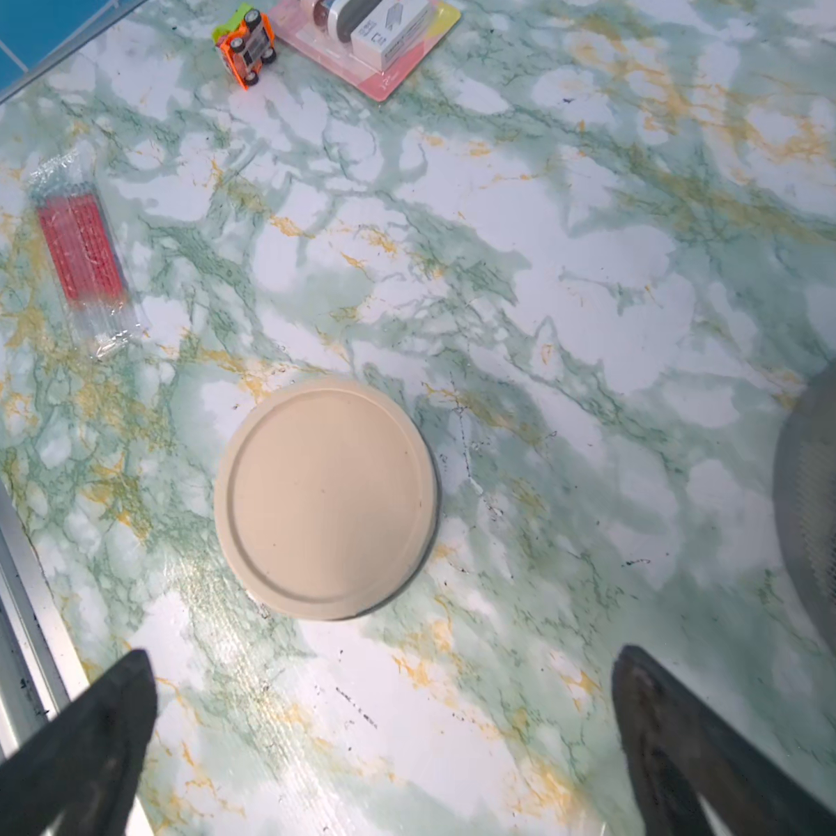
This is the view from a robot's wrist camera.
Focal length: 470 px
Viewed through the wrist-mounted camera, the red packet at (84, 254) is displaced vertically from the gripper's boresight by 3.1 centimetres up.
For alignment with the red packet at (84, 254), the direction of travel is left.
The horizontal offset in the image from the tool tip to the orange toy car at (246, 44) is 9.7 centimetres to the left.
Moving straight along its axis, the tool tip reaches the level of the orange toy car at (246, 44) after 36.7 centimetres.
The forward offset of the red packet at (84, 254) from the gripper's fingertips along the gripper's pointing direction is 28.8 centimetres.
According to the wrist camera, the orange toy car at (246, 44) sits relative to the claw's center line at 16.1 centimetres up.
